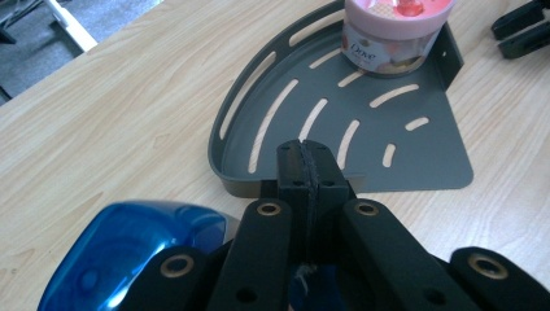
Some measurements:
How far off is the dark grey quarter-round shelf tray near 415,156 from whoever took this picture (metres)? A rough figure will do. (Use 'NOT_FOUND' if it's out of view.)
0.25 meters
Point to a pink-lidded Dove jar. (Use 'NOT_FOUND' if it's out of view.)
396,30
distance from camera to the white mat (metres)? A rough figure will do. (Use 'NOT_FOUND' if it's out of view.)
NOT_FOUND
